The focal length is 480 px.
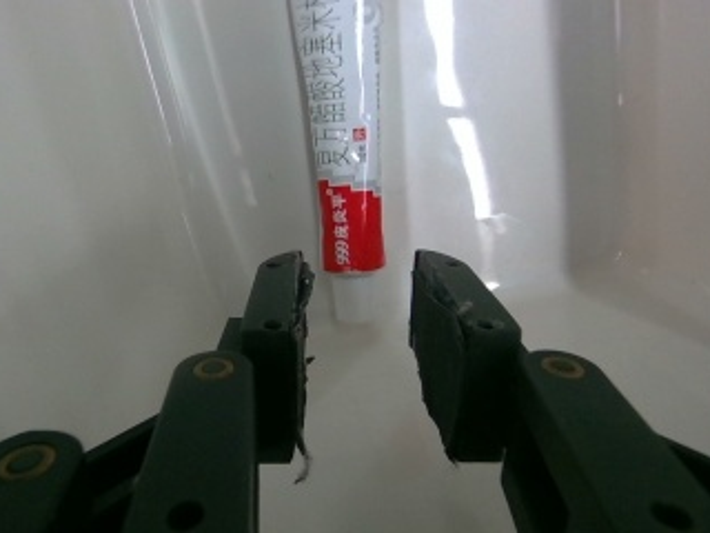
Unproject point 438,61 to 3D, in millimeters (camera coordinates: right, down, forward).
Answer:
(27, -66, 158)

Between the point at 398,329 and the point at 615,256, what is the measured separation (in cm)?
8.2

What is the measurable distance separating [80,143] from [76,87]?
0.02 meters

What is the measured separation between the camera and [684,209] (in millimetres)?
175

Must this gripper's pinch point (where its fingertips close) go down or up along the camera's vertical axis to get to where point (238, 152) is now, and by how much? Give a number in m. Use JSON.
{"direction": "up", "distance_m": 0.046}

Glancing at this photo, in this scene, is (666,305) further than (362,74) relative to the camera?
Yes

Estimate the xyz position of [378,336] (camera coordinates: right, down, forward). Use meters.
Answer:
(0.009, 0.027, 0.185)

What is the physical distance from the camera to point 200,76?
0.16 meters

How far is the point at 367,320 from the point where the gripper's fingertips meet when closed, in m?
0.07

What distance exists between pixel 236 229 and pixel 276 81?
5.3 centimetres

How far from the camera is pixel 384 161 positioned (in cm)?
16.6

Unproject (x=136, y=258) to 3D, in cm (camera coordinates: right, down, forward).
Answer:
(-8.1, -0.3, 17.4)

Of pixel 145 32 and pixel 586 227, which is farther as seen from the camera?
pixel 586 227

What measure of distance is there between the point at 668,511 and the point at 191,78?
0.16 meters

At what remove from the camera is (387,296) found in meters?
0.18

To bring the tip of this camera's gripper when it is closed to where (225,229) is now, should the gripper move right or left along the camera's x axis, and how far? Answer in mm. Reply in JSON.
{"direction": "left", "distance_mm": 48}

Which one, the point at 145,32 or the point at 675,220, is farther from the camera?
the point at 675,220

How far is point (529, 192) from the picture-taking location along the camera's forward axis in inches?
6.73

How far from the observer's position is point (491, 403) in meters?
0.08

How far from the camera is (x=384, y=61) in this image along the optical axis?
15.7cm

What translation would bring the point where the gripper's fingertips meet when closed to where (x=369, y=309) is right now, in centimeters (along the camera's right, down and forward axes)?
(0.4, 1.0, 6.8)

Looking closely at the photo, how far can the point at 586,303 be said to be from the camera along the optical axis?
183 millimetres

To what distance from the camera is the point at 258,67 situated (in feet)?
0.51

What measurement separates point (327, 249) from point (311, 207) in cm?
1.6

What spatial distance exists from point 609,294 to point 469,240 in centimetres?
5.6
